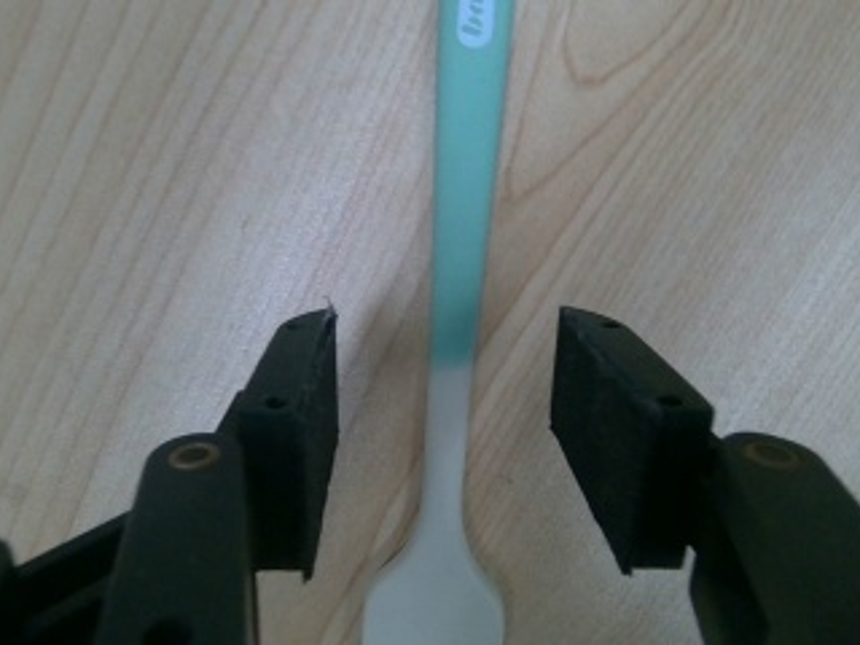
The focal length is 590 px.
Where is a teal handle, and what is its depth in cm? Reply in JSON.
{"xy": [460, 221], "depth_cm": 12.3}
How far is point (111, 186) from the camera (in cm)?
12.9
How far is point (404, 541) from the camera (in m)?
0.134
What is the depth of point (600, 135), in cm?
12.2
